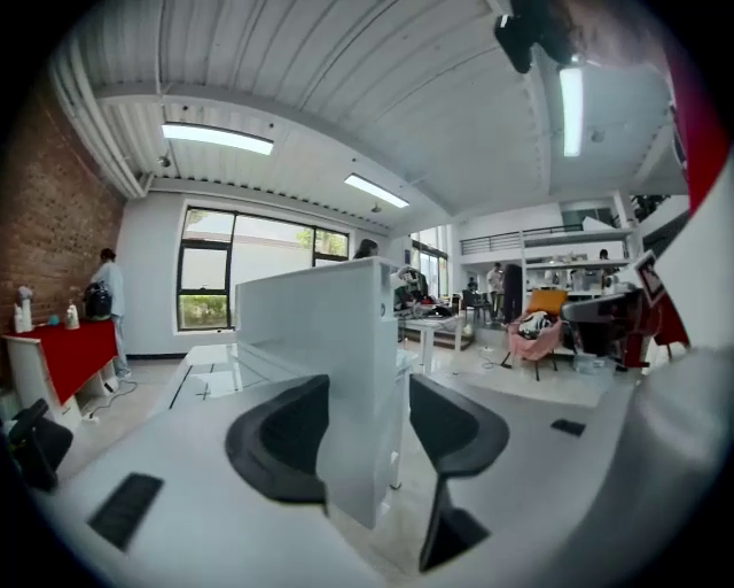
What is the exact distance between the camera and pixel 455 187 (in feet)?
8.68

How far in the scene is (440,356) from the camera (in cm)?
258.3

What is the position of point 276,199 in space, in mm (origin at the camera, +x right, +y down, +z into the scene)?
(-1700, -1756, 2803)

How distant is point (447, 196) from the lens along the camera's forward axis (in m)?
2.96

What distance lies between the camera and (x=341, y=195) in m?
3.07

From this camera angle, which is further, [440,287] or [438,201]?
[440,287]

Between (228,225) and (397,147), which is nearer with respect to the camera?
(397,147)

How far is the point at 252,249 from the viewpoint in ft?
9.40

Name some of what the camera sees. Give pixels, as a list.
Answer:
- panel (333, 368)

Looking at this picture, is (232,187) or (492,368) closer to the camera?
(492,368)

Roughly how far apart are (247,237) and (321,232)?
5.348ft

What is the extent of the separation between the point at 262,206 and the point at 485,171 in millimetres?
3899

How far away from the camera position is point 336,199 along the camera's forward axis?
320.1 centimetres

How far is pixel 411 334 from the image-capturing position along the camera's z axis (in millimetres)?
3669

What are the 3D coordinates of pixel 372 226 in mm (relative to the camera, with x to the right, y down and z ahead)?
(123, -1732, 4374)

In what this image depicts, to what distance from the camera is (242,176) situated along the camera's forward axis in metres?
2.09

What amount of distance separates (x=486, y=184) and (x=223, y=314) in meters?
5.24

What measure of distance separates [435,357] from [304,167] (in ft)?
11.70
